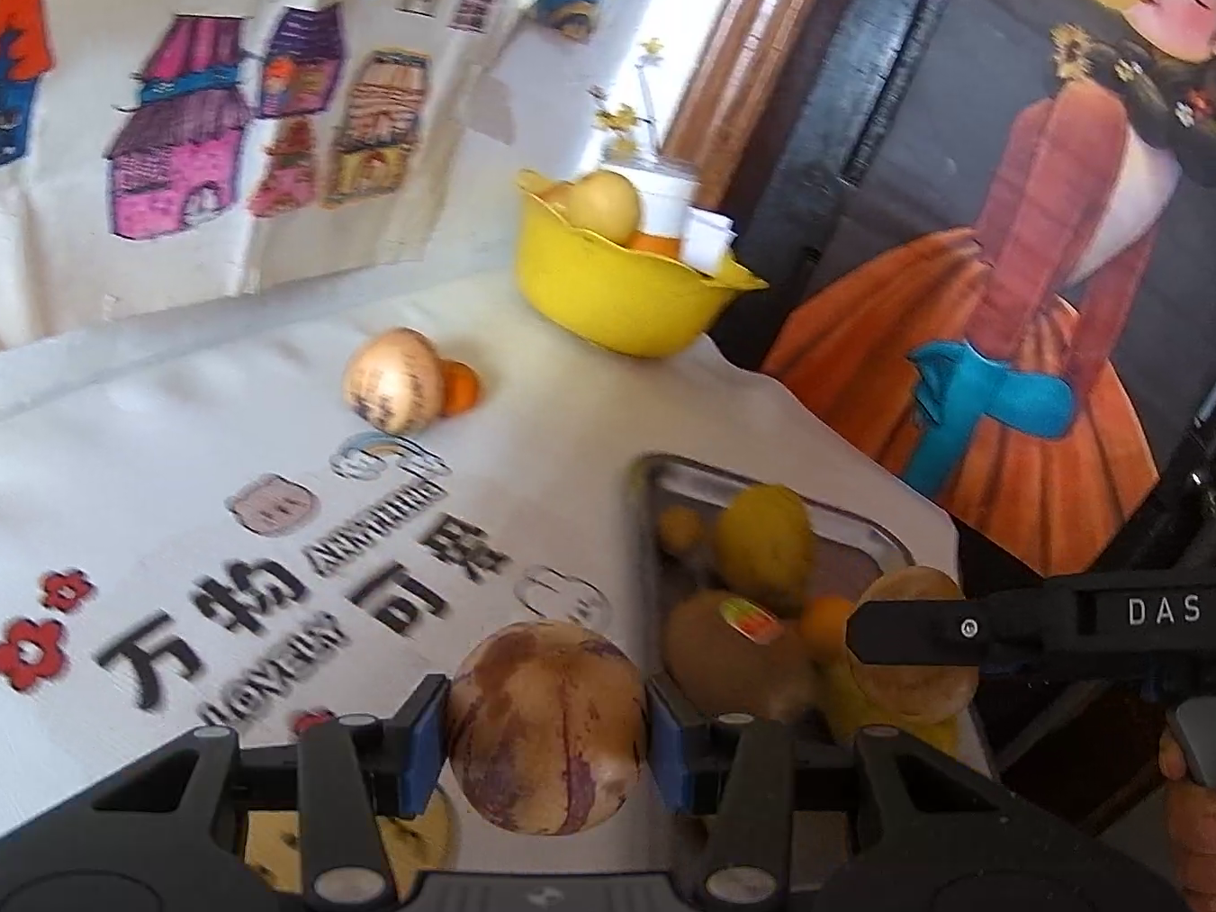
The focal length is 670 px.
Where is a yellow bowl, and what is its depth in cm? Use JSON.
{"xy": [621, 293], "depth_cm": 46.7}
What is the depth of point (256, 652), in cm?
21.4
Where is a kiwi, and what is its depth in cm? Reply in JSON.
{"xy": [729, 654], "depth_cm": 24.0}
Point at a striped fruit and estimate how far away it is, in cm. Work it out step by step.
Position in the image: (393, 379)
Endpoints: (390, 330), (396, 434)
Span in the image = sqrt((396 - 390)**2 + (434 - 330)**2) = 104 px
True span ~ 5.3 cm
Depth = focal length * true span / span in the image = 670 * 5.3 / 104 = 34.1 cm
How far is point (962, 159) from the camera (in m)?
0.600
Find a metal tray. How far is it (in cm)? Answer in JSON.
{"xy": [873, 528], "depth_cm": 41.1}
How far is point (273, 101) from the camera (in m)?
0.263
